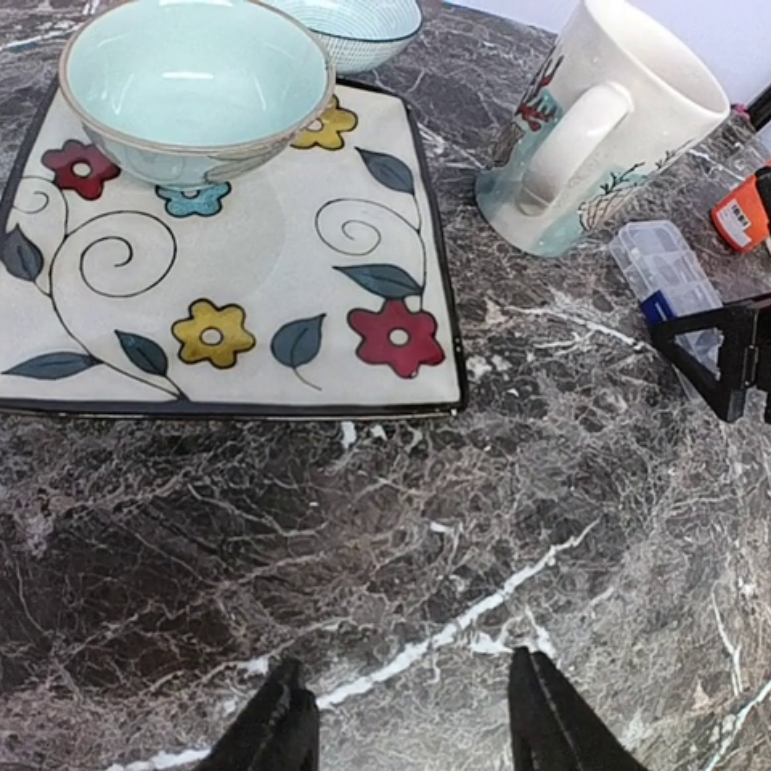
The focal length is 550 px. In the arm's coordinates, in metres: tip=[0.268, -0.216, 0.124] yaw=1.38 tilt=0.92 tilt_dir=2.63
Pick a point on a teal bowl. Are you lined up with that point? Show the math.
Teal bowl: at (193, 92)
Going straight down, the gripper lands at: (299, 654)
Offset right in the picture ≈ -0.079 m
Offset up in the picture ≈ 0.236 m
Picture right, in the arm's axes = (cos(yaw), sin(yaw)) = (cos(1.38), sin(1.38)) = (0.190, 0.982)
Picture up, in the arm's axes = (-sin(yaw), cos(yaw)) = (-0.982, 0.190)
Move = offset right · picture right + offset up · picture up = -0.079 · (0.190, 0.982) + 0.236 · (-0.982, 0.190) = (-0.247, -0.033) m
Goal = tip + move = (0.268, -0.216) + (-0.247, -0.033) = (0.021, -0.249) m
Length of the move = √((-0.247)² + (-0.033)²) = 0.249 m
Lined up (within 0.02 m)? 0.249 ≥ 0.02, so no
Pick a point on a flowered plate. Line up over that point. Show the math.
Flowered plate: at (278, 293)
Going straight down, the gripper lands at: (299, 654)
Offset right in the picture ≈ -0.019 m
Offset up in the picture ≈ 0.148 m
Picture right, in the arm's axes = (cos(yaw), sin(yaw)) = (cos(1.38), sin(1.38)) = (0.190, 0.982)
Picture up, in the arm's axes = (-sin(yaw), cos(yaw)) = (-0.982, 0.190)
Move = offset right · picture right + offset up · picture up = -0.019 · (0.190, 0.982) + 0.148 · (-0.982, 0.190) = (-0.149, 0.009) m
Goal = tip + move = (0.268, -0.216) + (-0.149, 0.009) = (0.119, -0.207) m
Length of the move = √((-0.149)² + 0.009²) = 0.149 m
Lined up to begin with (within 0.02 m)? 0.149 ≥ 0.02, so no
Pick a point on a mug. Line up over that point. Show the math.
Mug: at (620, 97)
Going straight down, the gripper lands at: (299, 654)
Offset right in the picture ≈ 0.092 m
Offset up in the picture ≈ 0.201 m
Picture right, in the arm's axes = (cos(yaw), sin(yaw)) = (cos(1.38), sin(1.38)) = (0.190, 0.982)
Picture up, in the arm's axes = (-sin(yaw), cos(yaw)) = (-0.982, 0.190)
Move = offset right · picture right + offset up · picture up = 0.092 · (0.190, 0.982) + 0.201 · (-0.982, 0.190) = (-0.180, 0.129) m
Goal = tip + move = (0.268, -0.216) + (-0.180, 0.129) = (0.088, -0.087) m
Length of the move = √((-0.180)² + 0.129²) = 0.221 m
Lined up to begin with (within 0.02 m)? 0.221 ≥ 0.02, so no
